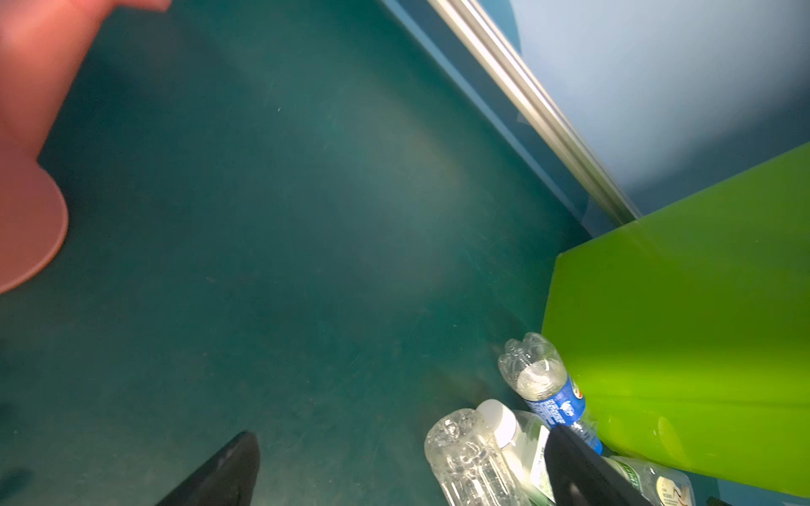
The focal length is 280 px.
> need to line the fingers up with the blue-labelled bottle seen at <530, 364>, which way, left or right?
right
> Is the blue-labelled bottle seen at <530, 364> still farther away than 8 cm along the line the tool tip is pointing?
yes
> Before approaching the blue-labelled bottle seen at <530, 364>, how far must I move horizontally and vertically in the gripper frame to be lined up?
right: 13.8 cm, then down: 12.1 cm
